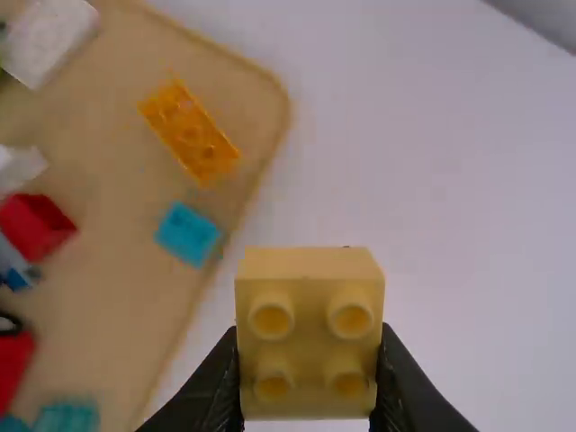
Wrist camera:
Question: Robot gripper fingers open to 20 mm: is the orange block at pixel <173, 112> narrow enough to fit between them?
[1] No
[2] Yes
Answer: 1

Question: which way would the orange block at pixel <173, 112> have to go, left or right, to be in the middle of the frame horizontally?
[1] left
[2] right
Answer: 2

Question: Camera stays still; the red block at pixel <34, 225> moves. Right or left to be horizontally centred?
[1] right
[2] left
Answer: 1

Question: Is the red block at pixel <34, 225> on the right-hand or left-hand side of the pale yellow block at pixel <310, 301> in this picture?
[1] left
[2] right
Answer: 1

Question: Compared to the red block at pixel <34, 225>, which way vertically is the orange block at pixel <173, 112> in the image, down or up?
[1] up
[2] down
Answer: 1

Question: In comparison to the pale yellow block at pixel <310, 301>, how is the red block at pixel <34, 225> placed relative to the camera: closer or farther?
[1] closer
[2] farther
Answer: 2

